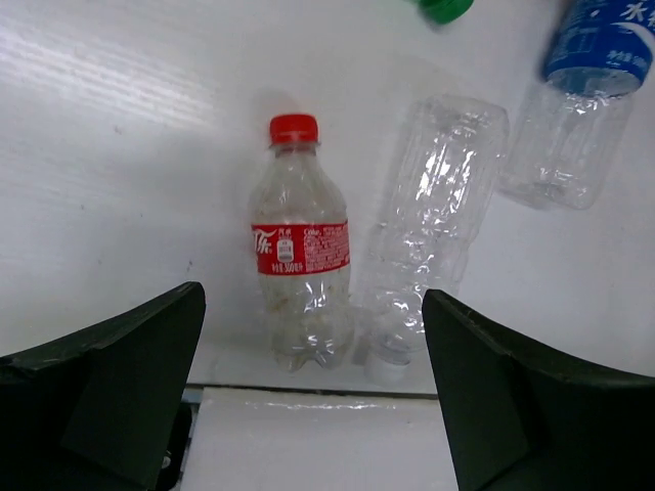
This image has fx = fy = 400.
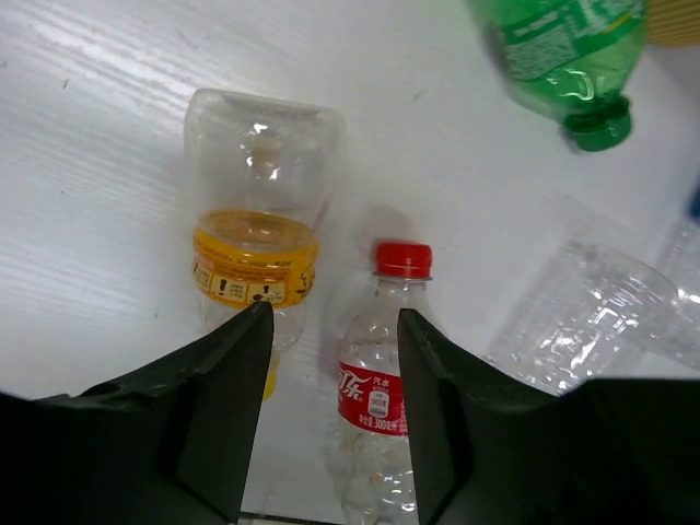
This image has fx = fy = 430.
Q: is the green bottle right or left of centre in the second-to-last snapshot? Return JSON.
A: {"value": "right"}
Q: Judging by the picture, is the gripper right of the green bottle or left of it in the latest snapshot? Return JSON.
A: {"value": "left"}
